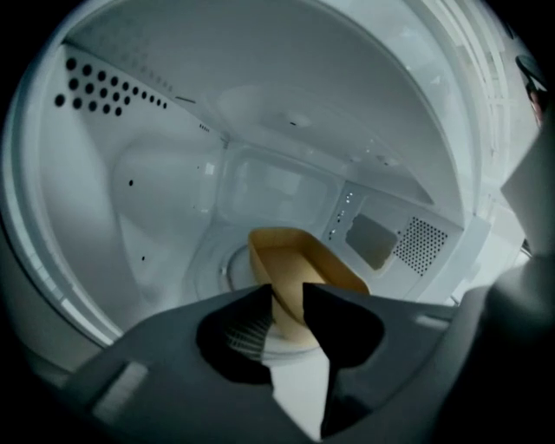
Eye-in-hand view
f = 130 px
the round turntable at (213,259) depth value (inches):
7.9
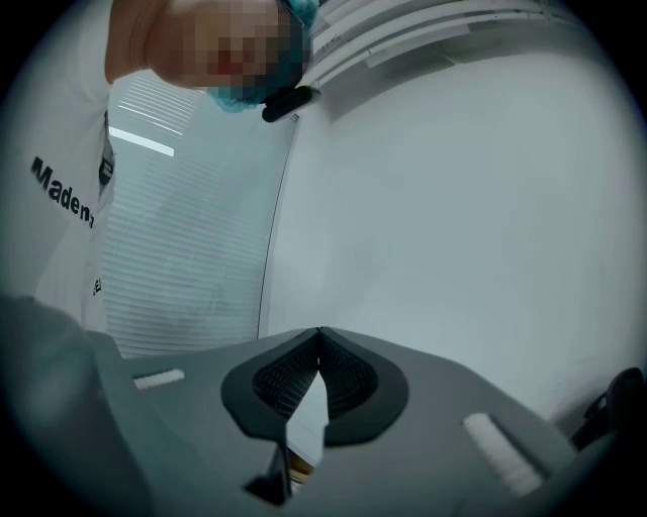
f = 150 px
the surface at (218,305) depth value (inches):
20.2
